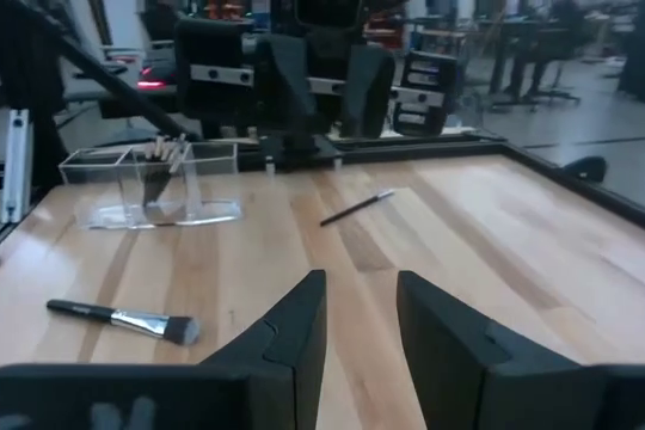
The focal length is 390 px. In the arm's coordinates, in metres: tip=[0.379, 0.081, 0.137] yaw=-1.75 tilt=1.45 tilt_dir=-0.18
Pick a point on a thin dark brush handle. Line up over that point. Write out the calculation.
Thin dark brush handle: at (86, 311)
Going straight down, the gripper lands: below the image
Offset right in the image ≈ -0.198 m
Offset up in the image ≈ 0.150 m
Image right, in the arm's axes = (cos(yaw), sin(yaw)) = (cos(-1.75), sin(-1.75)) = (-0.178, -0.984)
Image up, in the arm's axes = (-sin(yaw), cos(yaw)) = (0.984, -0.178)
Move = offset right * image right + offset up * image up = -0.198 * (-0.178, -0.984) + 0.150 * (0.984, -0.178) = (0.183, 0.168) m
New position = tip + move = (0.379, 0.081) + (0.183, 0.168) = (0.562, 0.249) m
Length of the move = sqrt(0.183^2 + 0.168^2) = 0.248 m
Already lined up (within 0.02 m)? 0.248 >= 0.02, so no
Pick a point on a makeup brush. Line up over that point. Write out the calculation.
Makeup brush: at (176, 329)
Going straight down, the gripper lands: below the image
Offset right in the image ≈ -0.118 m
Offset up in the image ≈ 0.130 m
Image right, in the arm's axes = (cos(yaw), sin(yaw)) = (cos(-1.75), sin(-1.75)) = (-0.178, -0.984)
Image up, in the arm's axes = (-sin(yaw), cos(yaw)) = (0.984, -0.178)
Move = offset right * image right + offset up * image up = -0.118 * (-0.178, -0.984) + 0.130 * (0.984, -0.178) = (0.149, 0.093) m
New position = tip + move = (0.379, 0.081) + (0.149, 0.093) = (0.528, 0.174) m
Length of the move = sqrt(0.149^2 + 0.093^2) = 0.176 m
Already lined up (within 0.02 m)? 0.176 >= 0.02, so no
